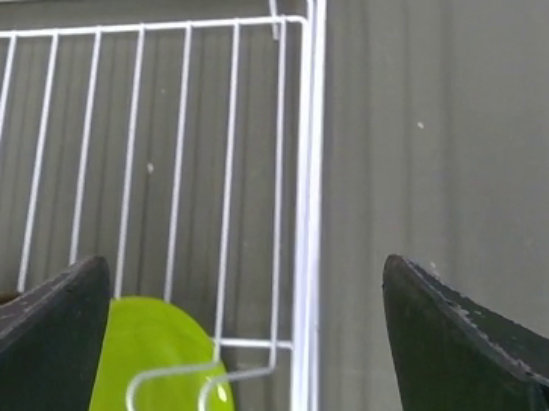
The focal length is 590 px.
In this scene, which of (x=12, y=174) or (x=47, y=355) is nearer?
(x=47, y=355)

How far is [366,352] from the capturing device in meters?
0.33

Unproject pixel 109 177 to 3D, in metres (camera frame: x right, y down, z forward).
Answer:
(-0.103, -0.018, 0.369)

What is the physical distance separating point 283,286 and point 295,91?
120 millimetres

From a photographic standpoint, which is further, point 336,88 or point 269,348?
point 336,88

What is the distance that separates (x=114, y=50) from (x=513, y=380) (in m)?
0.36

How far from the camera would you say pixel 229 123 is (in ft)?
1.20

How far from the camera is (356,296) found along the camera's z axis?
337 mm

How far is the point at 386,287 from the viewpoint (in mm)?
146

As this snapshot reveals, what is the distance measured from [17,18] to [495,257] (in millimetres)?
346

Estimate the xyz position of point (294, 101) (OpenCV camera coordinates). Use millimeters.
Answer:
(12, -64, 365)

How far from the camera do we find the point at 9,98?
1.274 ft

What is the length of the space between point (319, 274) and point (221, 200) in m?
0.07

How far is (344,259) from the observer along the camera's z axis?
0.34m

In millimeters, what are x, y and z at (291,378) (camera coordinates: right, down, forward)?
(9, 96, 333)

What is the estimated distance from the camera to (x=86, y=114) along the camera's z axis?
379 mm

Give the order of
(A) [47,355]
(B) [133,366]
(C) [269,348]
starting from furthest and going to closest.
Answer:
(C) [269,348], (B) [133,366], (A) [47,355]

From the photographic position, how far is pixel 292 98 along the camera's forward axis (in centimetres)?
36.5

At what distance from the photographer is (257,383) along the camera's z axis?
336 mm

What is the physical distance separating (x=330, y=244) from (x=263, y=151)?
69 mm

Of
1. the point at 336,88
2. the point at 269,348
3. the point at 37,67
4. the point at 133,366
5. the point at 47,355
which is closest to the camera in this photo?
the point at 47,355

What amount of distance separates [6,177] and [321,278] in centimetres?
21.1

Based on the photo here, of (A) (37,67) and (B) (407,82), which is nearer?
(B) (407,82)
